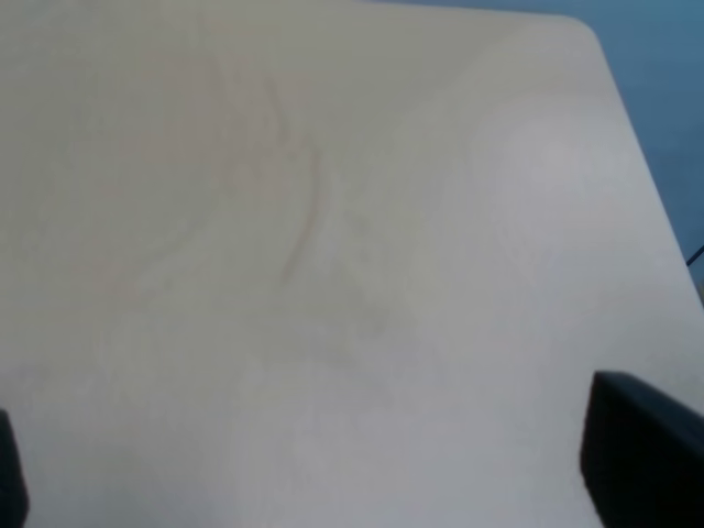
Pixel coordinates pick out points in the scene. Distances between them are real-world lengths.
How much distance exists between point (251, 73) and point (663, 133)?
50.4 cm

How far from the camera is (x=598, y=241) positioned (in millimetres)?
463

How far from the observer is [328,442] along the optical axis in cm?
36.9

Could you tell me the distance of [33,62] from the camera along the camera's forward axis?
0.518 m

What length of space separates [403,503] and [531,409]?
0.094 meters

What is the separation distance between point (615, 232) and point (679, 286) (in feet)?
0.178

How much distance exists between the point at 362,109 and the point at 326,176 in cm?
7.6

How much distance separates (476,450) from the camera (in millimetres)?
373

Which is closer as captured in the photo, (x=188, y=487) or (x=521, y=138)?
(x=188, y=487)

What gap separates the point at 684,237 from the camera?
960 mm

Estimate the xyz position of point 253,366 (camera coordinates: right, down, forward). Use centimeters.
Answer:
(-6.1, 5.1, 39.0)

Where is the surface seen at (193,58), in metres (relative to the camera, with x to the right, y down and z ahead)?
(-0.131, -0.173, 0.536)

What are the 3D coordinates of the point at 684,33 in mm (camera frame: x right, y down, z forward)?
(320, -240, 668)

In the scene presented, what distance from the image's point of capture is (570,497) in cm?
36.2

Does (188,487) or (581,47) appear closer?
(188,487)

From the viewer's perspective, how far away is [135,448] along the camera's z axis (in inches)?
14.08

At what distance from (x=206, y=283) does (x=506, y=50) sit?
0.331 meters

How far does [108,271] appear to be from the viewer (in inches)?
16.47

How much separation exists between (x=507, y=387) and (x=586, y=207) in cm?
16.0

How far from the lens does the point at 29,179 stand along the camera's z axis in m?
0.452
